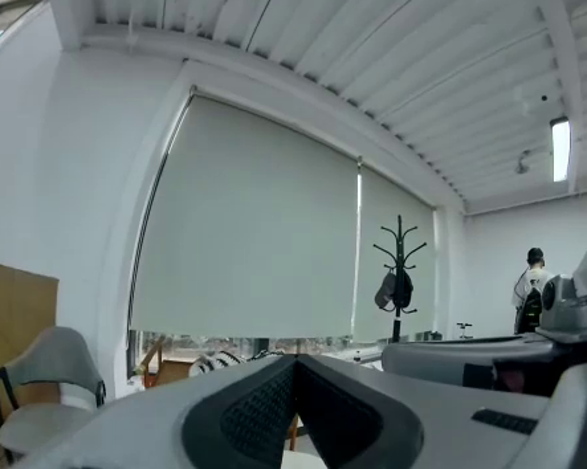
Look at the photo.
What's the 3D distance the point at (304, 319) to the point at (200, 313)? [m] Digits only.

0.79

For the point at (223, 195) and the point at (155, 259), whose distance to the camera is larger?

point at (223, 195)

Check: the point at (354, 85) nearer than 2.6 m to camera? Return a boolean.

true

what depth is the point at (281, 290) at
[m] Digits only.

1.46

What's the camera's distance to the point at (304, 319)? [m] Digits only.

1.50

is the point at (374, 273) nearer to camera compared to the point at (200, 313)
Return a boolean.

false

